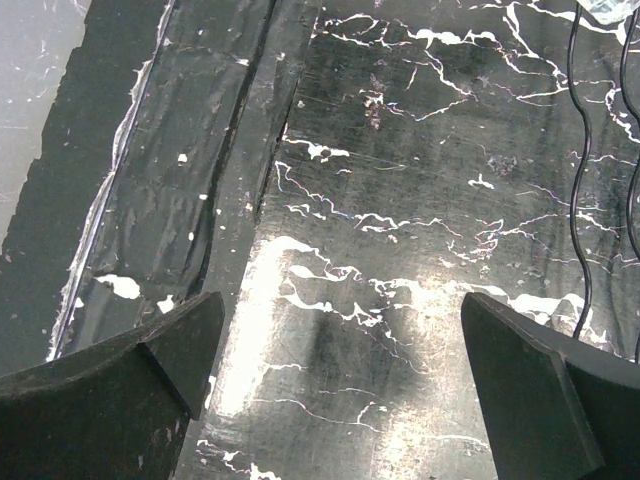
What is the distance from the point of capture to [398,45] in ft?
0.95

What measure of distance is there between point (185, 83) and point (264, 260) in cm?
13.3

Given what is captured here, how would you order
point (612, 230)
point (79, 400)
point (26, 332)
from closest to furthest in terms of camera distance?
point (79, 400)
point (612, 230)
point (26, 332)

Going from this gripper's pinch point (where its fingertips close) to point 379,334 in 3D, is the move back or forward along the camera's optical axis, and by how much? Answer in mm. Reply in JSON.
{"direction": "forward", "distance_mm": 115}

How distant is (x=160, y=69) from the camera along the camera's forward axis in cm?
30.0

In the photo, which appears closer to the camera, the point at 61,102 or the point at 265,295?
the point at 265,295

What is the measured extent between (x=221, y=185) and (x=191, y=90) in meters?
0.07

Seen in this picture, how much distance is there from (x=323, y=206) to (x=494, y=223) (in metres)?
0.11

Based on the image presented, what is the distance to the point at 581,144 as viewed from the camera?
0.27 metres

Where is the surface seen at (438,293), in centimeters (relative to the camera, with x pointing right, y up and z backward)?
(7.4, -3.3, -26.5)

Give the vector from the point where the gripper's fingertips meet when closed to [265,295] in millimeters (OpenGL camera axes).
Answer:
(-41, -14, -125)

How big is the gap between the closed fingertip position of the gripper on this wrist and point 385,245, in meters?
0.13

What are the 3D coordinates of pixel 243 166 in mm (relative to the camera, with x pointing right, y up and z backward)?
(-50, 48, -291)

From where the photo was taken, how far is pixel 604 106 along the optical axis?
0.891ft

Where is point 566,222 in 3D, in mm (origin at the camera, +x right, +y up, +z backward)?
(156, 11, -264)

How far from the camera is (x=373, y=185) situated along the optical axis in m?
0.28

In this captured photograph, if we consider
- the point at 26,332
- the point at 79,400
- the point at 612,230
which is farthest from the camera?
the point at 26,332

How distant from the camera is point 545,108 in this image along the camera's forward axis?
0.901ft

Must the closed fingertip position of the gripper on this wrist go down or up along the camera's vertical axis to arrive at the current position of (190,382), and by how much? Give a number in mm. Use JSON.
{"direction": "down", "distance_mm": 19}

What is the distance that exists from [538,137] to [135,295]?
279 mm

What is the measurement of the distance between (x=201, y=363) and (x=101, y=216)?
0.20 meters

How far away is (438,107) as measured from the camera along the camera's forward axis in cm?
28.1

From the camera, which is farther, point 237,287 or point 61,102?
point 61,102

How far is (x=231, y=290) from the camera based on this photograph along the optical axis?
0.28 meters

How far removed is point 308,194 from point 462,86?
4.90 inches

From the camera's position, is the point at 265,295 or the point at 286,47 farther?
the point at 286,47

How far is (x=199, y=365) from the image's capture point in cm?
12.8
